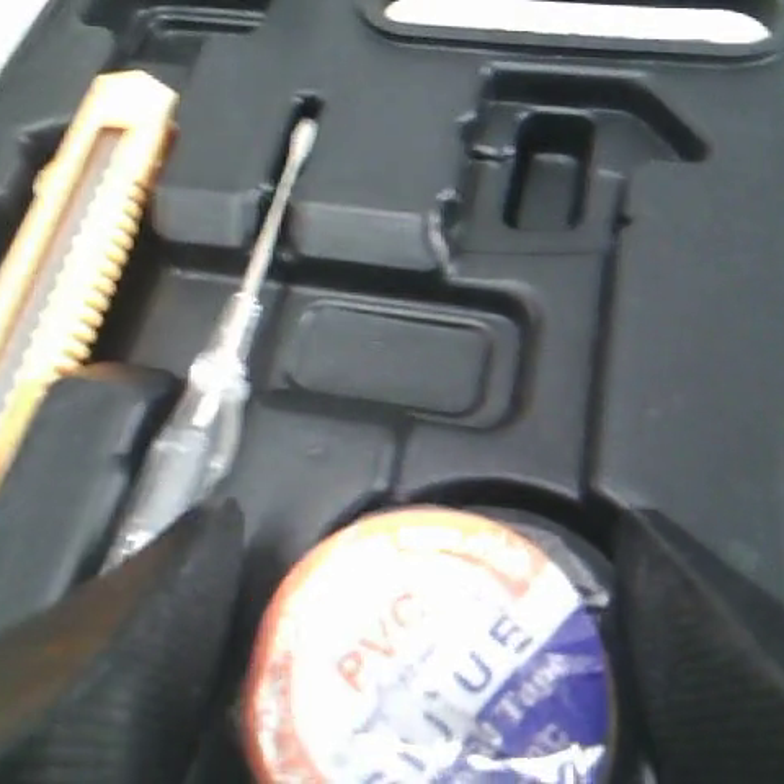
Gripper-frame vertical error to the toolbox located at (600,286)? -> up by 3.0 centimeters
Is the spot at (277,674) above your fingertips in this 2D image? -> no
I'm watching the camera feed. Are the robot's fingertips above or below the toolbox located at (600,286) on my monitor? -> below
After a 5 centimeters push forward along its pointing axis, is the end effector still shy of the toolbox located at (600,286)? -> yes
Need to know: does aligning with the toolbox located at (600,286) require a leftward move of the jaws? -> no
